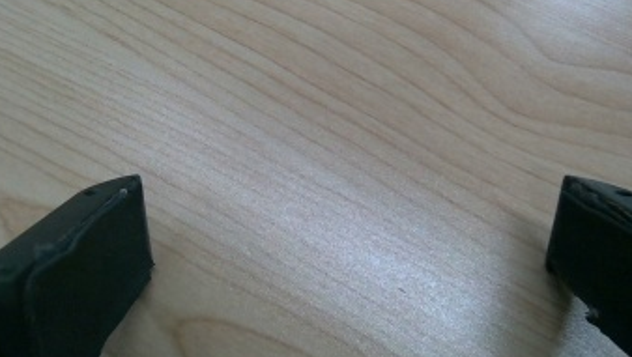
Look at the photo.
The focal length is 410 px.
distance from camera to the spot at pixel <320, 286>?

9.6 cm

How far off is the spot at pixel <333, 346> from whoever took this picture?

9.1 cm

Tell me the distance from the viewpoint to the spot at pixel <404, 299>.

9.5 cm

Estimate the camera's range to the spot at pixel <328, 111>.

11.6 cm

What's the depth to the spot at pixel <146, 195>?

10.5 cm

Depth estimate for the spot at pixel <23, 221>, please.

10.1 cm

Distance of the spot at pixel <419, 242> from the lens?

10.0 cm

